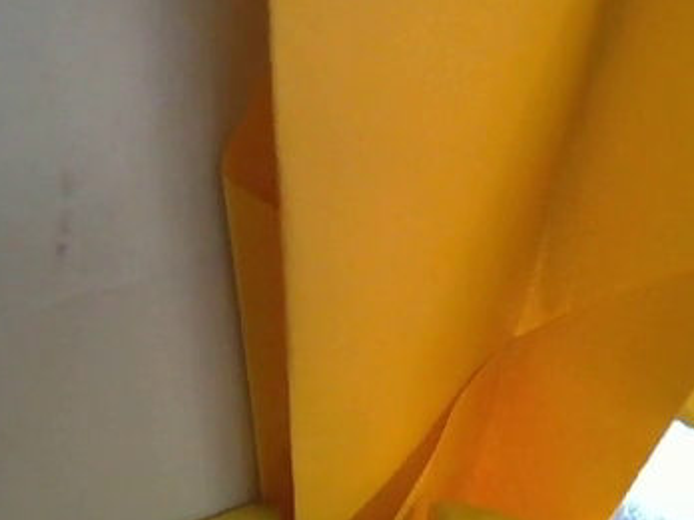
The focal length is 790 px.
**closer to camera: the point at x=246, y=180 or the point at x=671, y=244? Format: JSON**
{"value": "point at x=246, y=180"}

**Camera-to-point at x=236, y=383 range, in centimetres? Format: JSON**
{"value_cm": 8.4}

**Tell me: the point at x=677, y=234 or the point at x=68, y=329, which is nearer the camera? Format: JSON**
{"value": "point at x=68, y=329"}

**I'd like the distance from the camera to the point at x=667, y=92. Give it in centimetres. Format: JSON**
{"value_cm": 10.2}

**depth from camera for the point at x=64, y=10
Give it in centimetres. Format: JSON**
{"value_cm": 6.1}

